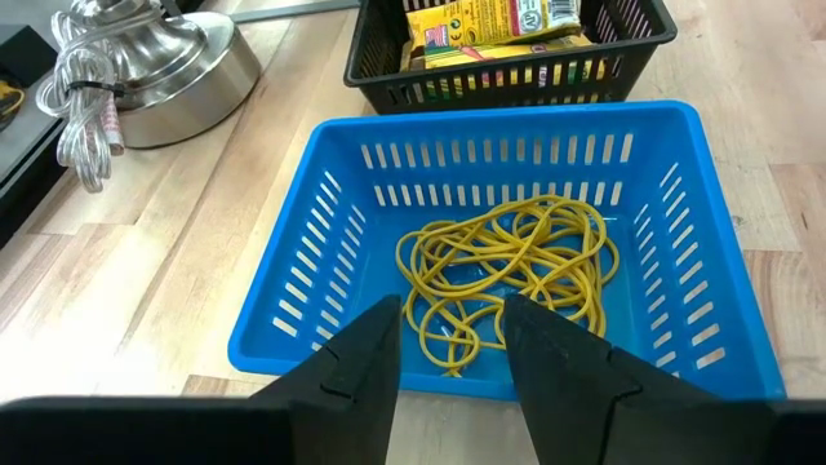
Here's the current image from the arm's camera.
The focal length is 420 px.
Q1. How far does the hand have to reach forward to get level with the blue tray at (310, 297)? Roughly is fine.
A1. ~5 cm

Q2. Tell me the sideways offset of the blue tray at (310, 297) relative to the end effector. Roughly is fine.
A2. left 5 cm

